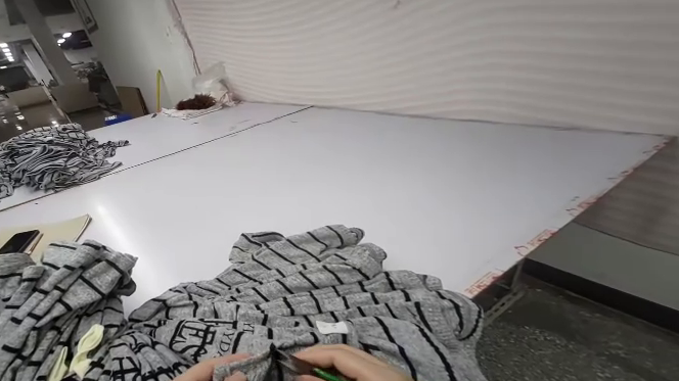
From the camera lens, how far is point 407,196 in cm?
150.2

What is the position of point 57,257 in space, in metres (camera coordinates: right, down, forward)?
(-0.347, 0.116, 0.310)

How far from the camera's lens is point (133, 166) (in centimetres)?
122.5

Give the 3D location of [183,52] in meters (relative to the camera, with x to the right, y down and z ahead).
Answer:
(-1.113, -1.363, 2.095)

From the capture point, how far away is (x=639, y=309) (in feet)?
5.664

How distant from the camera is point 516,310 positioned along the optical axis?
162.6cm

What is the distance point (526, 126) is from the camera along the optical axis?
1.348 metres

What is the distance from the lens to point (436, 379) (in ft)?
1.218

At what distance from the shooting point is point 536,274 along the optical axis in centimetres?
183.1

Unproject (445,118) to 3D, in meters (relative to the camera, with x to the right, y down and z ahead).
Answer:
(0.344, -0.350, 1.368)

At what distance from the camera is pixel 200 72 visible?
2.143m

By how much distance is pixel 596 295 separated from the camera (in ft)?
5.791

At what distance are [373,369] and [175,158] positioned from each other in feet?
4.472
